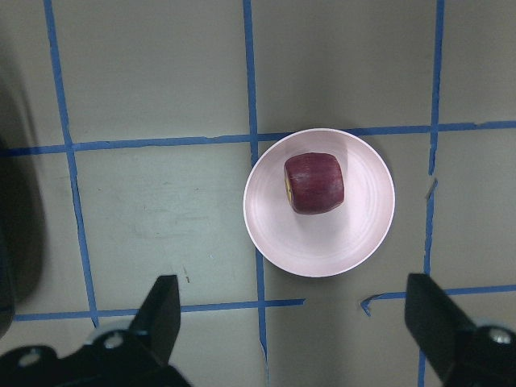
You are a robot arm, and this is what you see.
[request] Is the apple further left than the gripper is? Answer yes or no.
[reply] no
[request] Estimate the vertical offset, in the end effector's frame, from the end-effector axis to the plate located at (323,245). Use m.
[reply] down 0.109 meters
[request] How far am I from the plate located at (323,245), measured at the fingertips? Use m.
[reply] approximately 0.373 meters
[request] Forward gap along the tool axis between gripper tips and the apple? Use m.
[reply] approximately 0.274 meters
